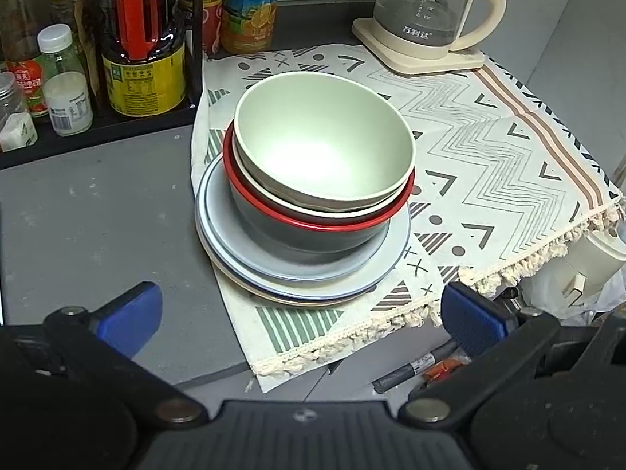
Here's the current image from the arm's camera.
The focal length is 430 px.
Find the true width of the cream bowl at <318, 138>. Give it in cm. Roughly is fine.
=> Approx. 15 cm.
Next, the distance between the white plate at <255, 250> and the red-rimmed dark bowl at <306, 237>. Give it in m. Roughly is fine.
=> Approx. 0.06 m.
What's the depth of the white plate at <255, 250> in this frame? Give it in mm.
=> Approx. 358 mm.
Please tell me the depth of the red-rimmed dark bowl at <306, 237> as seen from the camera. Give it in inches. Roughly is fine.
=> Approx. 13 in.
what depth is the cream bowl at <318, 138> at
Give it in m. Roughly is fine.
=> Approx. 0.41 m.
